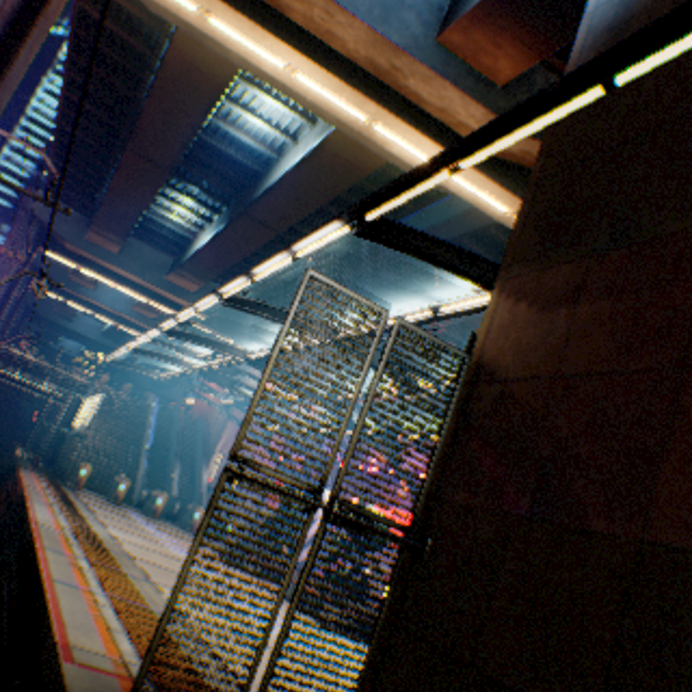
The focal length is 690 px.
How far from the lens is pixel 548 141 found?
9744mm

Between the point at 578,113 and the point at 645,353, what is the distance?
4334 millimetres

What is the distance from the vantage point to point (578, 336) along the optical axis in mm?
7395

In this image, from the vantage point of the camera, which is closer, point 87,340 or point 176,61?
point 176,61

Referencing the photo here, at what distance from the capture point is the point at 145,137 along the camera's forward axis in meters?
27.0

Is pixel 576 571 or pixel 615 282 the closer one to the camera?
pixel 576 571

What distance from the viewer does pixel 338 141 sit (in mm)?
22423

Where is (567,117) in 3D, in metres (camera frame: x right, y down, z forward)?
(3.04, -3.15, 9.57)

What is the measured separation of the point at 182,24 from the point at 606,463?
1664cm

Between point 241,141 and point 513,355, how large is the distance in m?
22.5

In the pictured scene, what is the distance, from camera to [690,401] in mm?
5834

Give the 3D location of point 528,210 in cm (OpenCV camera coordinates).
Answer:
(245, -183, 937)

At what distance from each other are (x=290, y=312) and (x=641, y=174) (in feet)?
13.6

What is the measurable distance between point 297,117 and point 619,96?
17.1 meters

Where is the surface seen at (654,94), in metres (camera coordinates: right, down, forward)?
(3.57, -2.94, 8.12)

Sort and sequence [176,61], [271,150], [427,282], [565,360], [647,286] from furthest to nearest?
1. [427,282]
2. [271,150]
3. [176,61]
4. [565,360]
5. [647,286]

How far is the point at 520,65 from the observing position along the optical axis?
16.5 meters

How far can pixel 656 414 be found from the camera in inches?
239

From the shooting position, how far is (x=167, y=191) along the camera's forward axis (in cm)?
3574

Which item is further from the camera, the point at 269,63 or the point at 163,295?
the point at 163,295

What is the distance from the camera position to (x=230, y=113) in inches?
1031

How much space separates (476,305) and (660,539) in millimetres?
7125

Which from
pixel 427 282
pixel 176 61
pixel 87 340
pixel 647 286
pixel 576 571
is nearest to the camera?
pixel 576 571
